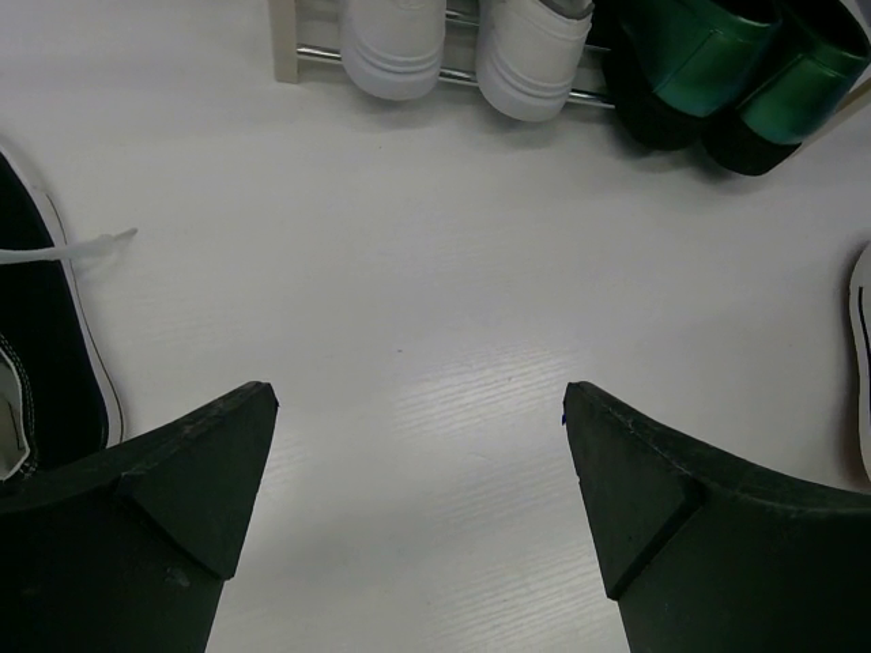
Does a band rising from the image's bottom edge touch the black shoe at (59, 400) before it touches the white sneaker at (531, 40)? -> yes
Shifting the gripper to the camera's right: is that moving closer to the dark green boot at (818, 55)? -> yes
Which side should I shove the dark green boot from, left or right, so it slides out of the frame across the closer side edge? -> left
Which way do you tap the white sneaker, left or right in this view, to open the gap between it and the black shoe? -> right
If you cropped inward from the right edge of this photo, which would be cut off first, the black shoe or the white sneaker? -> the white sneaker
